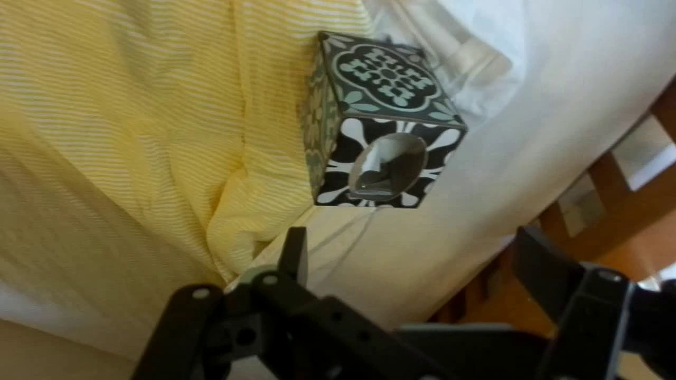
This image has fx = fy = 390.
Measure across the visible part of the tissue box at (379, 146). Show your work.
Real span ≈ 16.2 cm
Endpoints: (369, 206), (398, 45)
Span in pixels = √((398 − 369)² + (206 − 45)²) = 164 px
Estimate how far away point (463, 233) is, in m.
0.579
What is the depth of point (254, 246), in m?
0.635
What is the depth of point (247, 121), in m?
0.496
